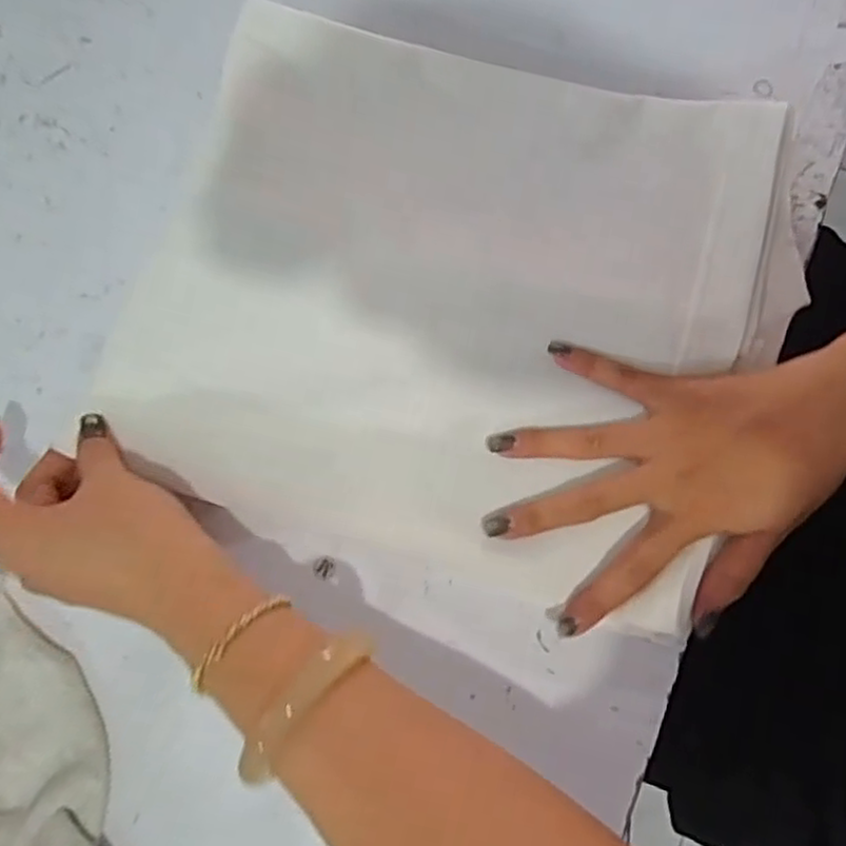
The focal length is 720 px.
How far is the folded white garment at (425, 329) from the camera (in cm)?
38.2
